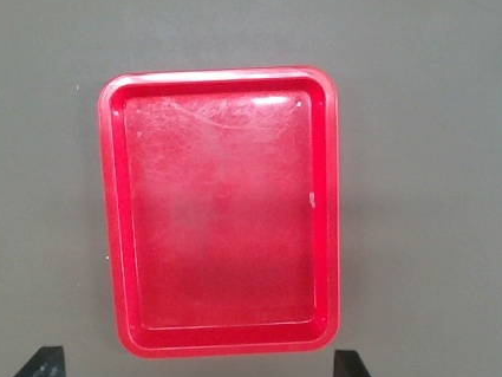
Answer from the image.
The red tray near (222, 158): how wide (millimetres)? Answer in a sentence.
The red tray near (222, 158) measures 264 millimetres across.
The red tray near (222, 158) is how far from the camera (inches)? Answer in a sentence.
From the lens, the red tray near (222, 158) is about 21.5 inches away.
